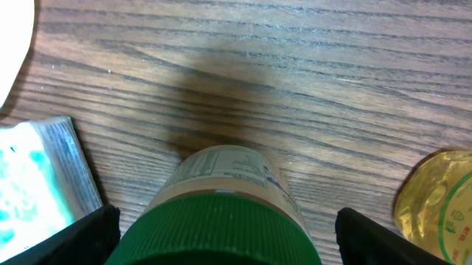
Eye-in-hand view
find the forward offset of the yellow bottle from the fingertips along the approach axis 1.5cm.
